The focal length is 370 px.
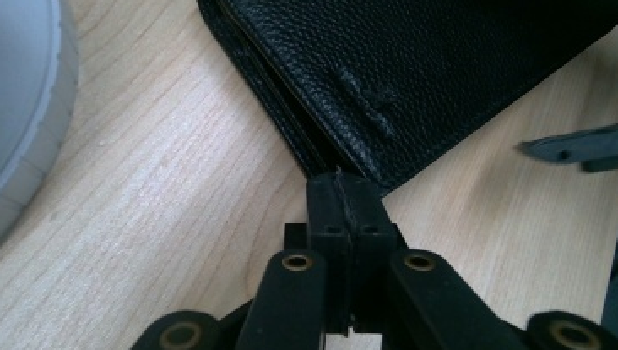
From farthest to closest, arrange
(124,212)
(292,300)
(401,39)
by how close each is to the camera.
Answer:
(401,39) → (124,212) → (292,300)

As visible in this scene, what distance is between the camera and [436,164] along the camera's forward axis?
14.5cm

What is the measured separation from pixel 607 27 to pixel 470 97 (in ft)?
0.32

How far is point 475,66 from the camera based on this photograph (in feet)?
0.45

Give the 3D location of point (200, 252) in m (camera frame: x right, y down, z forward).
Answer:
(-0.032, 0.023, 0.107)

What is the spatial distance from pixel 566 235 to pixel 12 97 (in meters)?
0.20

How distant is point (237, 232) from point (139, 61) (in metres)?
0.06

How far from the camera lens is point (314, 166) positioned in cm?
11.9

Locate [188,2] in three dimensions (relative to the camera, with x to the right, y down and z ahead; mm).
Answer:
(-43, -61, 128)

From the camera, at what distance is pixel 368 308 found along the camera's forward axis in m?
0.08

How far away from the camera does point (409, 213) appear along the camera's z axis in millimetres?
135

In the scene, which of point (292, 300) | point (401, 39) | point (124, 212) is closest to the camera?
point (292, 300)

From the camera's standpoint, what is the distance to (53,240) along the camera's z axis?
9.5cm

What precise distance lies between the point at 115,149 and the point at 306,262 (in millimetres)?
72

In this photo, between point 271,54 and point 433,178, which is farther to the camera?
point 433,178

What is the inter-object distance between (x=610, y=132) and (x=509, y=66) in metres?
0.04

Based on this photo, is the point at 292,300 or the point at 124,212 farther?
the point at 124,212

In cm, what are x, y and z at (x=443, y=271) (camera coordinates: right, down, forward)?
(2.5, 1.8, 6.9)

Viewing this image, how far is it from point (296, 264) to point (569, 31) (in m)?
0.17

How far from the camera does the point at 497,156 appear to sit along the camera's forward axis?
158 mm

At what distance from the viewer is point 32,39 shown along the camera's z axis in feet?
0.31

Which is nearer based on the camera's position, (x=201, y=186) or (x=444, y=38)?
(x=201, y=186)

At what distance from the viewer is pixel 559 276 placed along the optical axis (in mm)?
151
